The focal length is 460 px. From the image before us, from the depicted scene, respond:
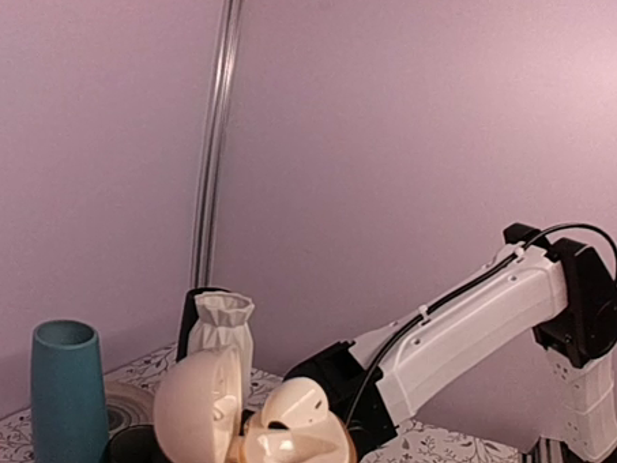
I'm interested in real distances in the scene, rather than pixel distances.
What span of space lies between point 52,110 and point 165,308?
0.462 metres

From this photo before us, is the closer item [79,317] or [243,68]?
[79,317]

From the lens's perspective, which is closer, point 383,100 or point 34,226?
point 34,226

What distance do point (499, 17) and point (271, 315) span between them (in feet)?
2.305

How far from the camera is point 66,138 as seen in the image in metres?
0.604

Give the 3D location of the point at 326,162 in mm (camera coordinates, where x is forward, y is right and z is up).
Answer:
(841, 32, 125)

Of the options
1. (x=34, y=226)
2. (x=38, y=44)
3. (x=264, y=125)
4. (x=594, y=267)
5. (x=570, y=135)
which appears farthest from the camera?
(x=264, y=125)

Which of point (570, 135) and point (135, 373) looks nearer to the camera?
point (570, 135)

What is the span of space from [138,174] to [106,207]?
0.087 m

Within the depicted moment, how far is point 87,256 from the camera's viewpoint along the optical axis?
68.4 centimetres

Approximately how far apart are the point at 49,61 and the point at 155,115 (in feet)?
0.795

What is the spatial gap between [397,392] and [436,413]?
564 mm

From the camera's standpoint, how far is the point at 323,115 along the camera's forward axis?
83.4cm

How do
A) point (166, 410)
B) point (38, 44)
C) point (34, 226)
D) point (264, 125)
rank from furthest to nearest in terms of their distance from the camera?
1. point (264, 125)
2. point (34, 226)
3. point (38, 44)
4. point (166, 410)

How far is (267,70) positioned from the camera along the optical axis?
0.873 meters

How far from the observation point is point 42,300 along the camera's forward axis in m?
0.609

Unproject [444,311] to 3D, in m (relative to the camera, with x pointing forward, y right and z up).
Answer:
(0.338, 0.103, -0.059)

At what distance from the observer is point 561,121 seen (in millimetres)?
663

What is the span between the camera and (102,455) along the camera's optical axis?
1.427 ft

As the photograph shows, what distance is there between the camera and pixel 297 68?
2.778 feet

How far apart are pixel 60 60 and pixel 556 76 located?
0.755 m

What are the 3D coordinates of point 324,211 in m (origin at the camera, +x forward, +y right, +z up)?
(0.851, 0.030, 0.036)

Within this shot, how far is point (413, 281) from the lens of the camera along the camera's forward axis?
794 mm
